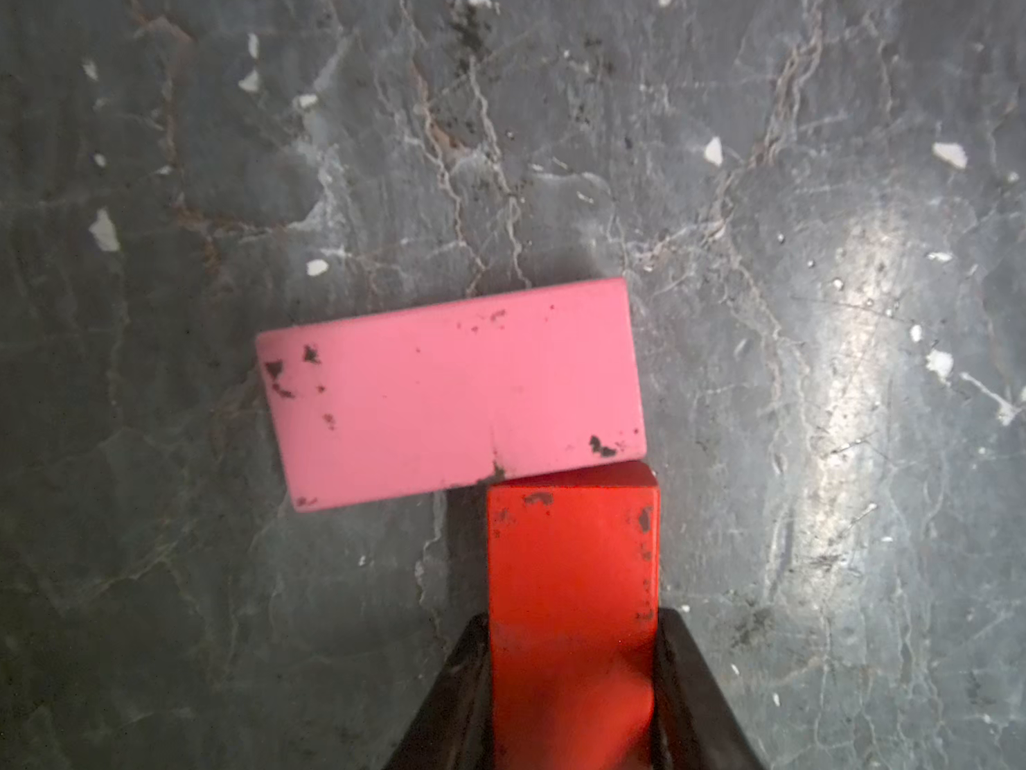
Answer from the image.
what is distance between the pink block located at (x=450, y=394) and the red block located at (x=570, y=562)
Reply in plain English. The straight-line distance between the pink block located at (x=450, y=394) and the red block located at (x=570, y=562) is 0.031 m.
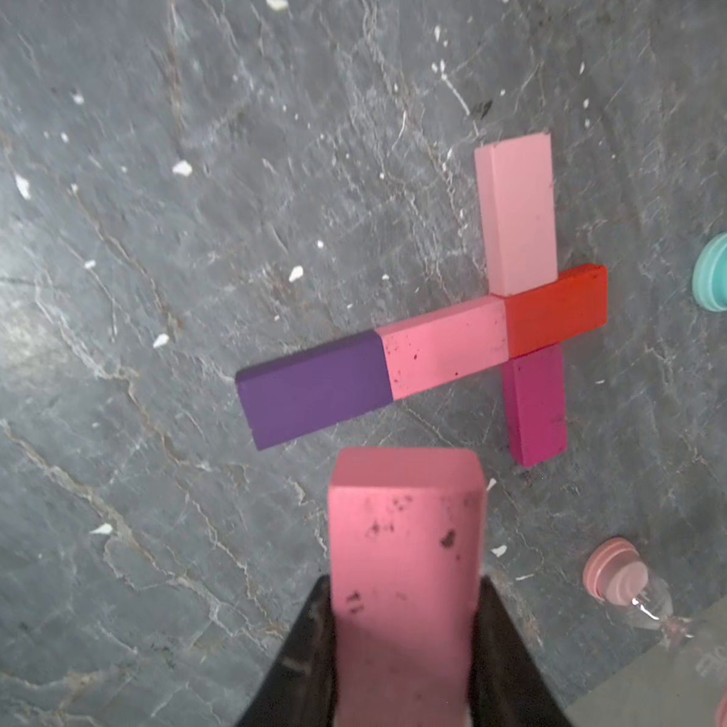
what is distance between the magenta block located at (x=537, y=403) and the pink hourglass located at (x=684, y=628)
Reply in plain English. The straight-line distance between the magenta block located at (x=537, y=403) and the pink hourglass located at (x=684, y=628) is 0.156 m.
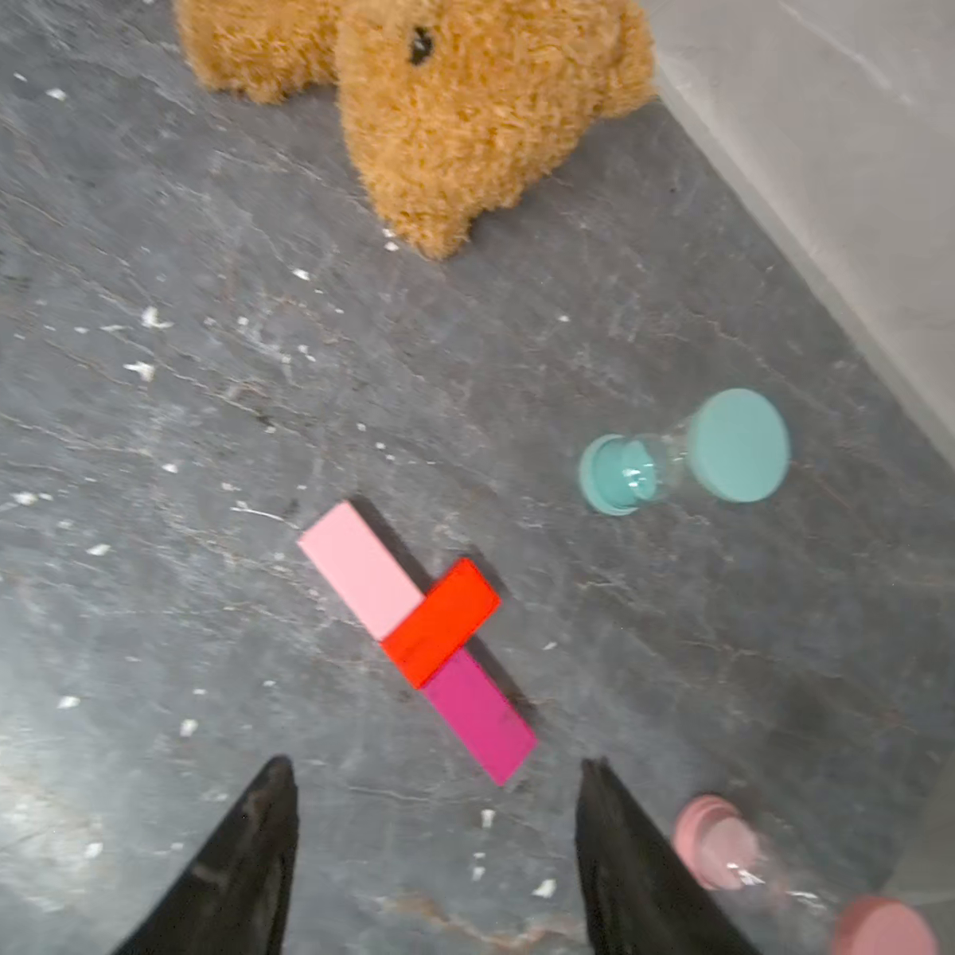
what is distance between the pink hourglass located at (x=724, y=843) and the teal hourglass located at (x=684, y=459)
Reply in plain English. The straight-line distance between the pink hourglass located at (x=724, y=843) and the teal hourglass located at (x=684, y=459) is 0.197 m.
